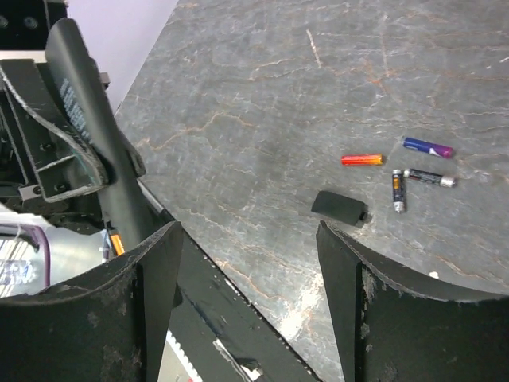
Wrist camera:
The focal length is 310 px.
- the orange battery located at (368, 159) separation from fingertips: 0.222 m
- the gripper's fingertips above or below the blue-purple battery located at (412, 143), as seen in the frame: below
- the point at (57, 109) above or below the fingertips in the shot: above
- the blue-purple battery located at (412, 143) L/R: right
